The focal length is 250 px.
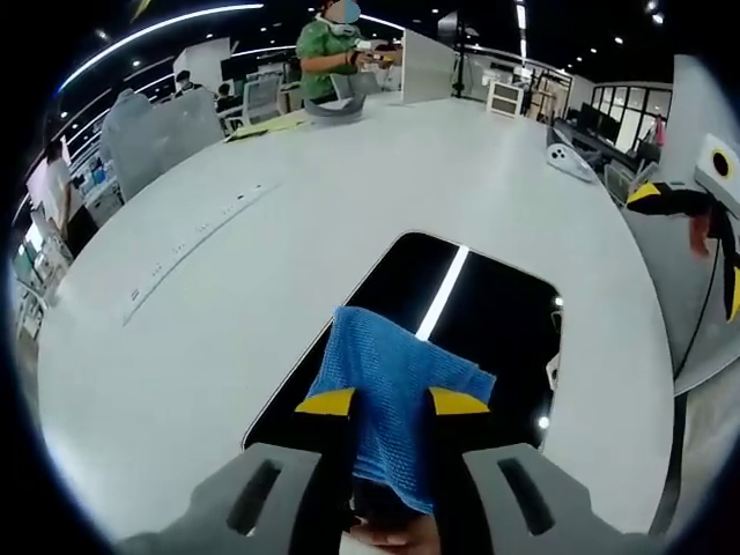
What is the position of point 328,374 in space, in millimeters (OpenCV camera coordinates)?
(-30, 49, 123)

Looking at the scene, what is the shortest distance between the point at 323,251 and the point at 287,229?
2.31 inches

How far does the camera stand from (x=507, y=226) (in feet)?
0.82

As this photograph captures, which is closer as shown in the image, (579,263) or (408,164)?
(579,263)

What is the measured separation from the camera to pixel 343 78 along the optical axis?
3.494ft

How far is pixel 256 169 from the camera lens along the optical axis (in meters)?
0.36

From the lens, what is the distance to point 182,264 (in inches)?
8.23

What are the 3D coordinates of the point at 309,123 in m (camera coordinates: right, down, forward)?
(-0.227, -0.484, 0.604)

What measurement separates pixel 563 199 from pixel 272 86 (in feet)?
9.38

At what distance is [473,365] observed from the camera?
0.13 m

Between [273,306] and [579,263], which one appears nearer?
[273,306]

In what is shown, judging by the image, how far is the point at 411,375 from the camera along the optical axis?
0.404 feet

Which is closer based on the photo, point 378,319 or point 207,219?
point 378,319

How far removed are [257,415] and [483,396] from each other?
0.13 metres

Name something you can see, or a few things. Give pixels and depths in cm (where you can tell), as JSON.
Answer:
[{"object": "dark rectangular mirror", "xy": [486, 311]}, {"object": "round white table", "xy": [348, 198], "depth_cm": 27.8}, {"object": "blue cleaning cloth", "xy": [393, 383], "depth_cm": 11.9}, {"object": "headset", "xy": [330, 106]}]

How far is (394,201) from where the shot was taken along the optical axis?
27.4cm

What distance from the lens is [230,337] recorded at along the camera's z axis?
15.7cm

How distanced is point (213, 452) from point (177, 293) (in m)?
0.16
